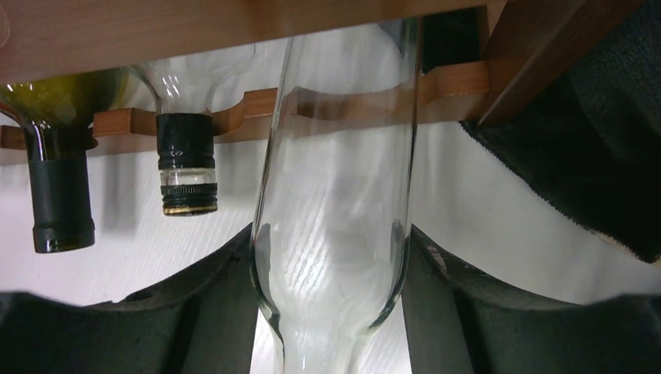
Input: The wine bottle at (54,104), relative to the gripper: left side or right side?
Output: Left.
Input: Could you estimate how far the black cap at (62,231) is from the fingertips of the gripper?
Output: 167 mm.
Input: How far forward must the end effector still travel before its fingertips draw level with the wine bottle at (54,104)?
Output: 81 mm.
